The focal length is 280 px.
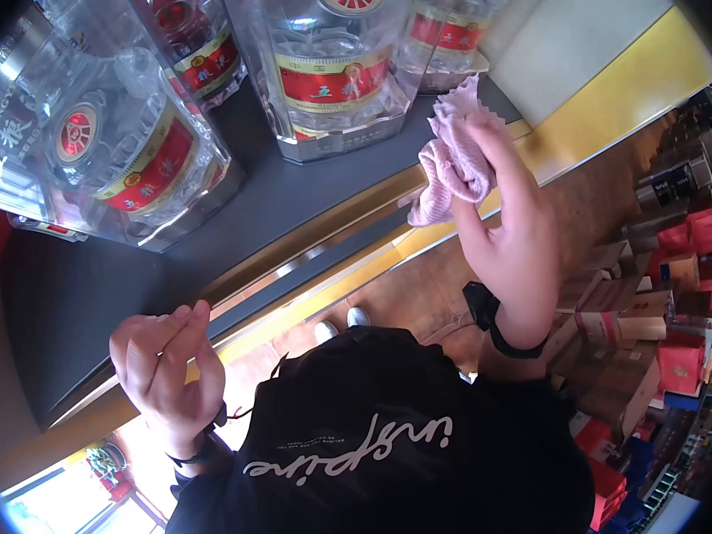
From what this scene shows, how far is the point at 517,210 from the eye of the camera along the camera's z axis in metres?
0.169

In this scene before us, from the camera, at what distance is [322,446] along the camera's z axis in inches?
8.97

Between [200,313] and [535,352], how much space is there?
323 millimetres

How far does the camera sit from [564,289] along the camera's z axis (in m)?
1.839

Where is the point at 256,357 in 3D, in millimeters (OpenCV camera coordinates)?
(-558, 508, 1412)

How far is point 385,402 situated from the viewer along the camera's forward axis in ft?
0.869

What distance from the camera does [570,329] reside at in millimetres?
1229

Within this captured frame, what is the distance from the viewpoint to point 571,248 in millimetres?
1724

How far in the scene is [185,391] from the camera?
158 mm

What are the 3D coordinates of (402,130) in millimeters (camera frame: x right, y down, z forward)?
(40, -116, 212)

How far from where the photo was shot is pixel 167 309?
0.587 feet

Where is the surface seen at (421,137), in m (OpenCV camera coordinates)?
(0.056, -0.111, 0.212)

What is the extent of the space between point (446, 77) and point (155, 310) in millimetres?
322

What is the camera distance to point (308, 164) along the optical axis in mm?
203
